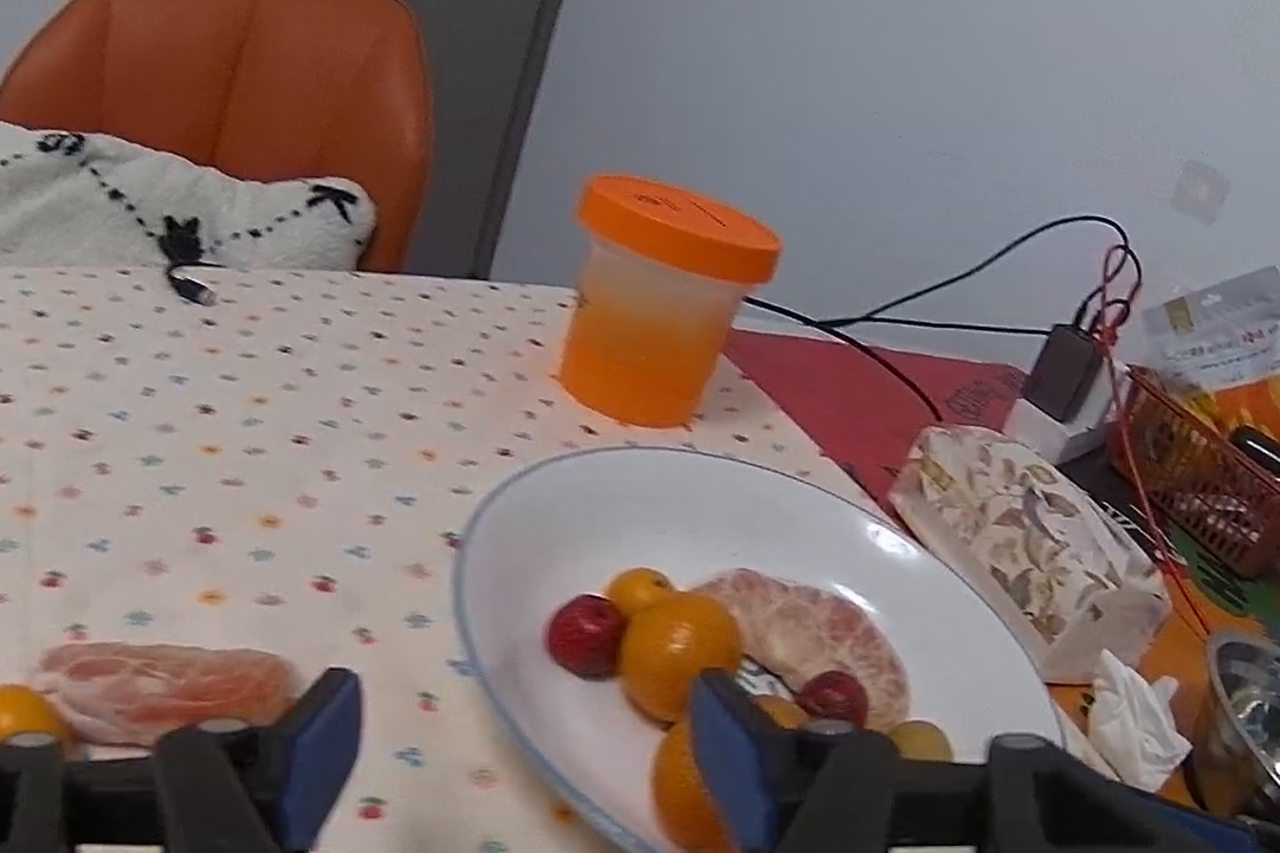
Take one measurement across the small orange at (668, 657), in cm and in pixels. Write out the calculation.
Actual span: about 3.8 cm
Endpoints: (627, 694), (725, 608)
Span in pixels = sqrt((725 - 627)^2 + (694 - 608)^2) = 130 px
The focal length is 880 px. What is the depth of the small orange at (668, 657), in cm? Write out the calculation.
Distance = focal length * actual span / span in pixels = 880 * 3.8 / 130 = 25.7 cm
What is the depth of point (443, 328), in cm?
48.6
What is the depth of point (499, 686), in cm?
21.9
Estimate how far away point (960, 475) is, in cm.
39.5
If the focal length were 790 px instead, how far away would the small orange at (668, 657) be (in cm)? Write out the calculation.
Distance = focal length * actual span / span in pixels = 790 * 3.8 / 130 = 23.1 cm
